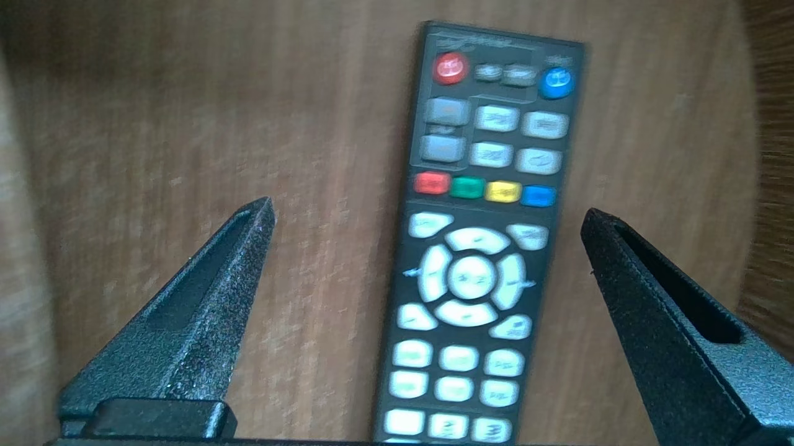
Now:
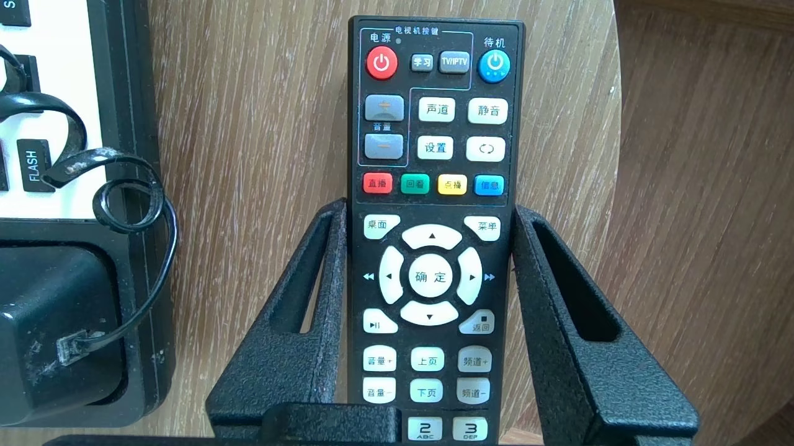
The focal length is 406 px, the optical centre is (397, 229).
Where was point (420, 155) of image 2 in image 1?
moved
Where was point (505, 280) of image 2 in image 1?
on the gripper
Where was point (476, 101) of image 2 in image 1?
moved
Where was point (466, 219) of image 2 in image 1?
moved
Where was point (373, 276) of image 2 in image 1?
moved
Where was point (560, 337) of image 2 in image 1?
on the gripper
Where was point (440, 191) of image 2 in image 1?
moved
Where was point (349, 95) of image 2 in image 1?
moved
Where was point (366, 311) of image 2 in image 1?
moved
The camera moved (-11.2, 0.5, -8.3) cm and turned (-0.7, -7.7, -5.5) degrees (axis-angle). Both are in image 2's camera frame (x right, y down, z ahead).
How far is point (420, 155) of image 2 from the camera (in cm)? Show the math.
In image 1: it moved, so can't triangulate
Depth: about 11.1 cm
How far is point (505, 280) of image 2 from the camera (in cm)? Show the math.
In image 1: it moves with the camera, so can't triangulate
Depth: about 11.6 cm
